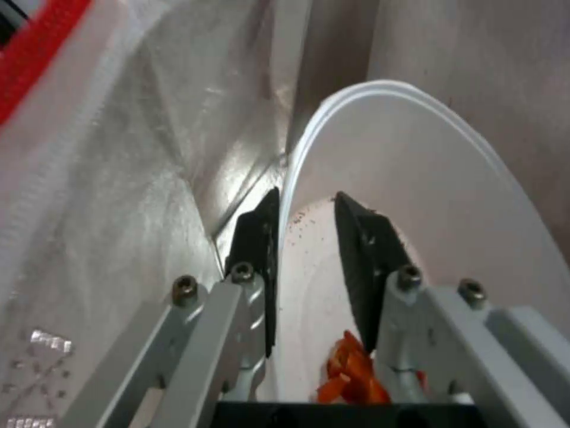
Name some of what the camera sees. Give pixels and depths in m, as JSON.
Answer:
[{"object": "bowl", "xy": [427, 196], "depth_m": 0.192}]

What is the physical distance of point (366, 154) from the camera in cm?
18.3

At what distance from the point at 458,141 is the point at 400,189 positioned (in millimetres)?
40

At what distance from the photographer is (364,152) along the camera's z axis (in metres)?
0.183

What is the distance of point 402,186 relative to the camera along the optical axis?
0.641ft

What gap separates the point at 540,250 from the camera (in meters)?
0.168

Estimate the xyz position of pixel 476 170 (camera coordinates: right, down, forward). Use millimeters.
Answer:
(118, -21, 177)

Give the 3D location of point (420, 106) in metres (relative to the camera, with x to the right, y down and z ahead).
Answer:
(0.080, -0.049, 0.170)

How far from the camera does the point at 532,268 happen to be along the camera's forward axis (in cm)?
17.0

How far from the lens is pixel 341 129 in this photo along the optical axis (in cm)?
16.6

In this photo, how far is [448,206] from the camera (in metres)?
0.189

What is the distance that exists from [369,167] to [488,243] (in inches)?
3.26

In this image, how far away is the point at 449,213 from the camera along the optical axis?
190 mm

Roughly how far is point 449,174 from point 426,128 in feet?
0.093

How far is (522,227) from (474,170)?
0.118 feet
